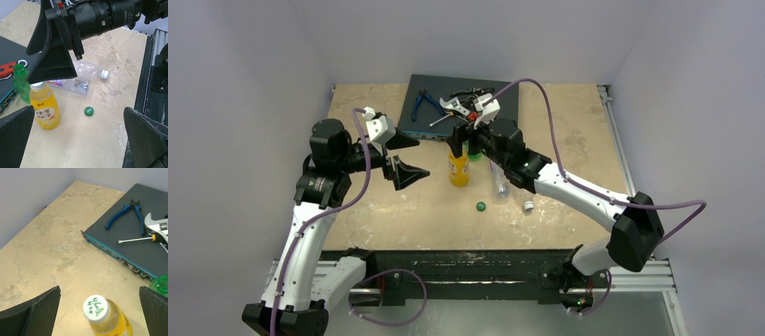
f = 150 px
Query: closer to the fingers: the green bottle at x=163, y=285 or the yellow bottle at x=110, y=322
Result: the yellow bottle
